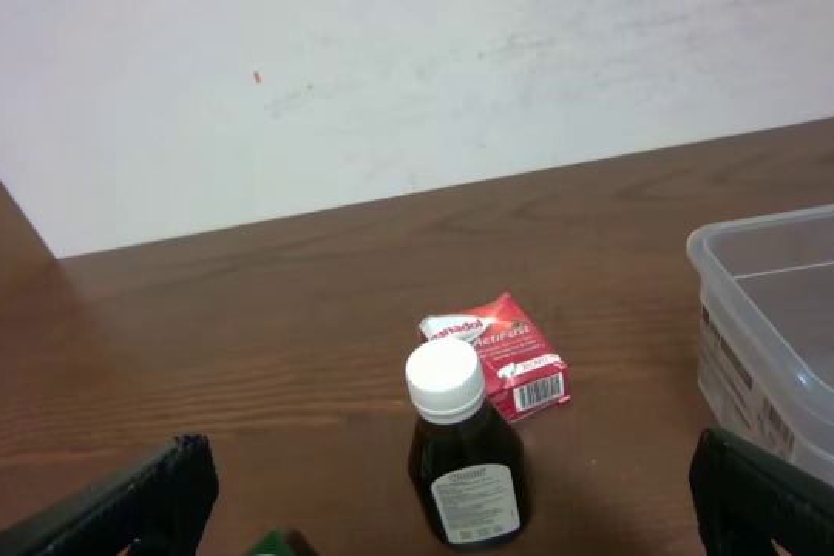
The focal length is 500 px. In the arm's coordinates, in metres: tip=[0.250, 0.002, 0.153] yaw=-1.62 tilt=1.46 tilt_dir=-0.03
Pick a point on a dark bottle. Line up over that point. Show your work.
Dark bottle: at (465, 453)
Going straight down, the gripper lands: below the image
Gap right in the image ≈ -0.005 m
Gap up in the image ≈ 0.073 m
Image right, in the arm's axes = (cos(yaw), sin(yaw)) = (cos(-1.62), sin(-1.62)) = (-0.049, -0.999)
Image up, in the arm's axes = (-sin(yaw), cos(yaw)) = (0.999, -0.049)
Move = gap right * image right + gap up * image up = -0.005 * (-0.049, -0.999) + 0.073 * (0.999, -0.049) = (0.073, 0.001) m
New position = tip + move = (0.250, 0.002) + (0.073, 0.001) = (0.323, 0.003) m
Length of the move = sqrt(0.073^2 + 0.001^2) = 0.073 m
Lined up before moving (within 0.02 m)? 0.073 >= 0.02, so no
